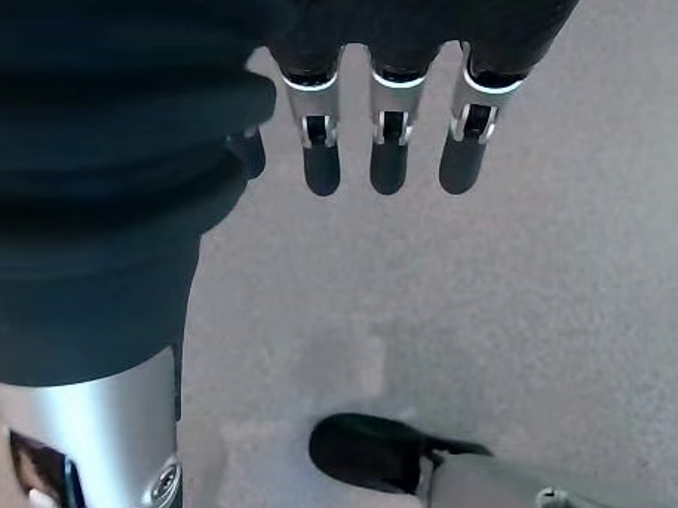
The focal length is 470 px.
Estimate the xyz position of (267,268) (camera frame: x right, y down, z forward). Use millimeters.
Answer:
(-84, 18, 552)

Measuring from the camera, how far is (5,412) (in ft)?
0.33

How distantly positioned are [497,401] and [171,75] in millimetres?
495

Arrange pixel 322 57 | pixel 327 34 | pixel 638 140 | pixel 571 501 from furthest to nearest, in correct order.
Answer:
pixel 638 140
pixel 571 501
pixel 322 57
pixel 327 34

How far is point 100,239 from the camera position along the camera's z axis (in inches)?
2.84

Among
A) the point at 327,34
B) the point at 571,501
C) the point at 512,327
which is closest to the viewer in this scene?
the point at 327,34

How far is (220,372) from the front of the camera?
52.1 centimetres

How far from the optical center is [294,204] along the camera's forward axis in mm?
575

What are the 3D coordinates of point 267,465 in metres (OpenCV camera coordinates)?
(-0.077, 0.229, 0.488)

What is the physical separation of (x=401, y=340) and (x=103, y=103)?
1.562 ft

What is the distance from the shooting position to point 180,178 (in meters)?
0.08

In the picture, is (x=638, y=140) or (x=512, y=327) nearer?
(x=512, y=327)

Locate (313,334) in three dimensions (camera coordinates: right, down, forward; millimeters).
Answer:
(-28, 93, 523)

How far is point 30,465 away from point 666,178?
2.089ft

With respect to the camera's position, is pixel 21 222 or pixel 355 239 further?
pixel 355 239

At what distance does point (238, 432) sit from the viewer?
19.72 inches

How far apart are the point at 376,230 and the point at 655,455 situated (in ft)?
1.21

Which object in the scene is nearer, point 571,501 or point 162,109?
point 162,109

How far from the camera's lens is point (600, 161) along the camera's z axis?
55.4cm

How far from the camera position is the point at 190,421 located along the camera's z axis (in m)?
0.51

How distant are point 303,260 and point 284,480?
0.801 ft

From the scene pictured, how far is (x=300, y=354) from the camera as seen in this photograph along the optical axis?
518 mm

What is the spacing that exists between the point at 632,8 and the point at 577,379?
0.47 metres
